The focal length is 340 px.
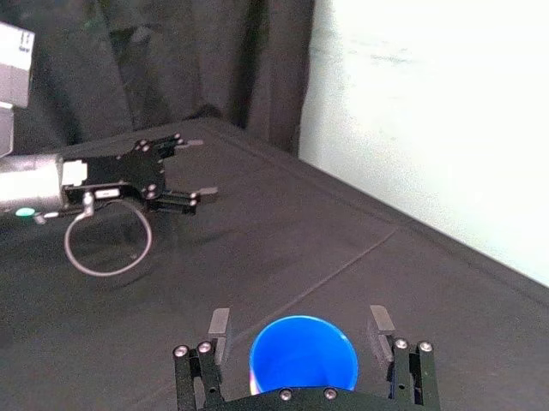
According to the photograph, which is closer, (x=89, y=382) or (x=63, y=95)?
(x=89, y=382)

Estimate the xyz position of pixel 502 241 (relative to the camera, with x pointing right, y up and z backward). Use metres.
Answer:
(0.451, -0.062, -0.673)

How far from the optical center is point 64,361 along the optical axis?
308 mm

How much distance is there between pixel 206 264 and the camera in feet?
1.370

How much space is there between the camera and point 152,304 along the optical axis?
36.4 cm

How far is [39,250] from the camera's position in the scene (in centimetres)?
43.1

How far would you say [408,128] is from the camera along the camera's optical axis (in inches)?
29.64

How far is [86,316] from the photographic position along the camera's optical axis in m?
0.350

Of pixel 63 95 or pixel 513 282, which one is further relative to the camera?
pixel 63 95

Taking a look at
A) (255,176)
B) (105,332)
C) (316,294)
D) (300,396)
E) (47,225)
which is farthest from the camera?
(255,176)

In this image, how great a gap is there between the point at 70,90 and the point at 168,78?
201 millimetres

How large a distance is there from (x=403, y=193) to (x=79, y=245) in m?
0.690

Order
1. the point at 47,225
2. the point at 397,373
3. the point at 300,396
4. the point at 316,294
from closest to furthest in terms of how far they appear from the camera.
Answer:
the point at 300,396, the point at 397,373, the point at 316,294, the point at 47,225

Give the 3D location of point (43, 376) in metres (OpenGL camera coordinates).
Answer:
(-0.208, -0.147, -0.296)

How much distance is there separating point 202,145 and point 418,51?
482 mm

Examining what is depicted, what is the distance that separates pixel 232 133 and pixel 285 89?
18.5 centimetres

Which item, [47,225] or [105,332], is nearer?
[105,332]

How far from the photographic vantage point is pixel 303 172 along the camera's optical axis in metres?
0.621

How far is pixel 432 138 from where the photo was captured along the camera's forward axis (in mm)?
716

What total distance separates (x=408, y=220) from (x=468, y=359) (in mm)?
223

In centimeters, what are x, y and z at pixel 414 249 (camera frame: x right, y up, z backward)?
(18.2, -5.2, -44.8)

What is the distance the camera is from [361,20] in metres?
0.753

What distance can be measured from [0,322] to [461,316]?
0.480m
